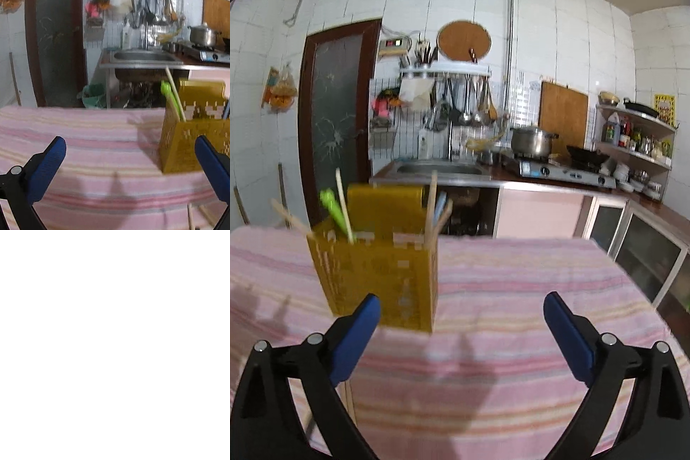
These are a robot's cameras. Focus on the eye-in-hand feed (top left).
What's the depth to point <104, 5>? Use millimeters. Estimated at 1105mm.
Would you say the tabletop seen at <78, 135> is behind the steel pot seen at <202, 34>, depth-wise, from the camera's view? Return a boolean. False
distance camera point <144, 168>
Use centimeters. The depth is 29.6cm.
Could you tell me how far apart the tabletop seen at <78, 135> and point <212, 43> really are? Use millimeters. Close to 1236mm.
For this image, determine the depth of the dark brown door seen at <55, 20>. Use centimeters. It's 125.0cm away.
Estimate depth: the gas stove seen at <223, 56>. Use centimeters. Estimated at 97.0cm.
